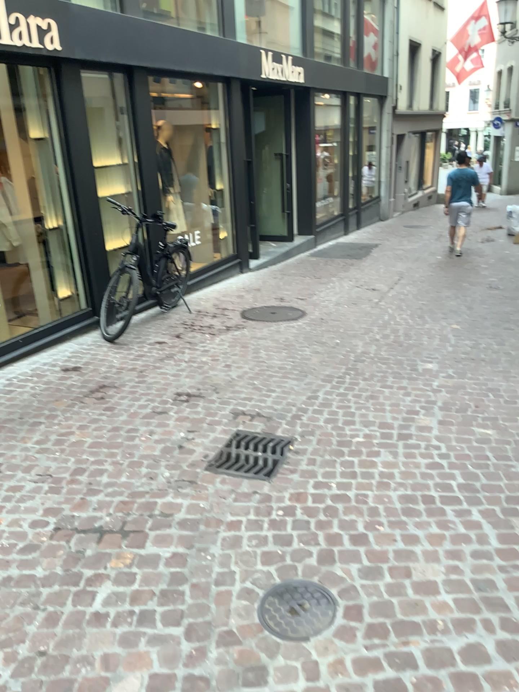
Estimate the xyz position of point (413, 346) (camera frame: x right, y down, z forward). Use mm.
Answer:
(1313, 64, 4871)

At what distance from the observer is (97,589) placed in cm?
223

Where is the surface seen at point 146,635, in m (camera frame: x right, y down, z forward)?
(-0.39, 1.03, 2.01)

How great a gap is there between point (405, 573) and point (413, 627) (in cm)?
28

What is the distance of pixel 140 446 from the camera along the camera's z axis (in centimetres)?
335

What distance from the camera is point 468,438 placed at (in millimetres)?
3268

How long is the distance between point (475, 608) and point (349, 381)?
2262 millimetres

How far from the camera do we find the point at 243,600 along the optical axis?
215 centimetres

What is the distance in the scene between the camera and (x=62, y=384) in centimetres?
430

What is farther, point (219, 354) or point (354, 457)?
point (219, 354)

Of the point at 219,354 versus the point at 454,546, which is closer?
the point at 454,546

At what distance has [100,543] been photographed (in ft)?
8.20

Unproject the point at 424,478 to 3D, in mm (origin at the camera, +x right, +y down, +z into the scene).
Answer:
(830, 700, 2879)

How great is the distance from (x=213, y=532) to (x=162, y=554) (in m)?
0.25

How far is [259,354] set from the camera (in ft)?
15.8

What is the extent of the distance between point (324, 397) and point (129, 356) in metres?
1.80

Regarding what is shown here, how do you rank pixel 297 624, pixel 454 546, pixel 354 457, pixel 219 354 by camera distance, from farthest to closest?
pixel 219 354 > pixel 354 457 > pixel 454 546 > pixel 297 624

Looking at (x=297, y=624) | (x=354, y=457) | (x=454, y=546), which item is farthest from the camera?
(x=354, y=457)

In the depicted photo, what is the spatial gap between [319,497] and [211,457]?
72 centimetres

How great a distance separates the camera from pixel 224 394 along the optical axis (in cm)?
405

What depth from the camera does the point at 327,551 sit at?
2385 mm

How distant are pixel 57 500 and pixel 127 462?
1.46 feet
